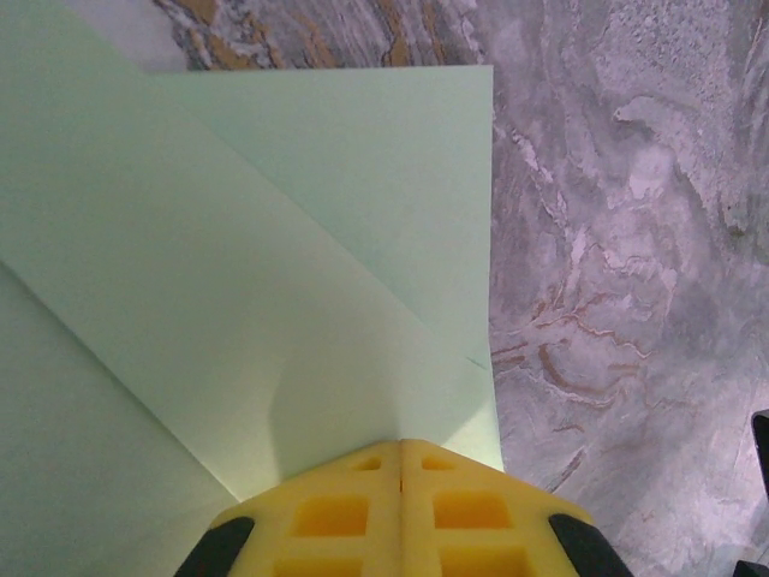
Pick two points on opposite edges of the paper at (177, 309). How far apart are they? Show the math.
Real size ≈ 3.3 cm
Opposite edges: (114, 373), (289, 198)
Size in pixels = sqrt((289 - 114)^2 + (373 - 198)^2) = 247 px
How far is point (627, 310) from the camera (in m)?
0.14
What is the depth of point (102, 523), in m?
0.06
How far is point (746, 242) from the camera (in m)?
0.20
